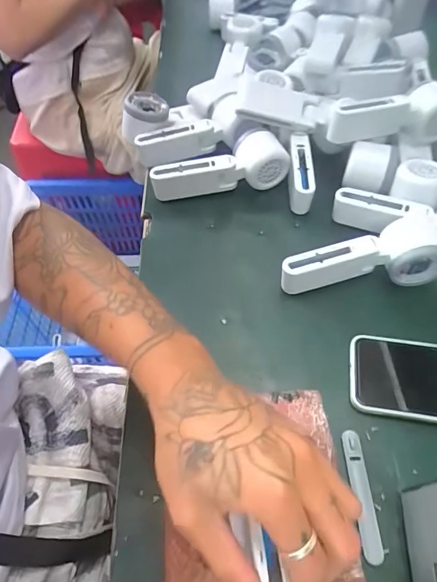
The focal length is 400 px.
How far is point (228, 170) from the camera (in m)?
0.461
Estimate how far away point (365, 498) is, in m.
0.317
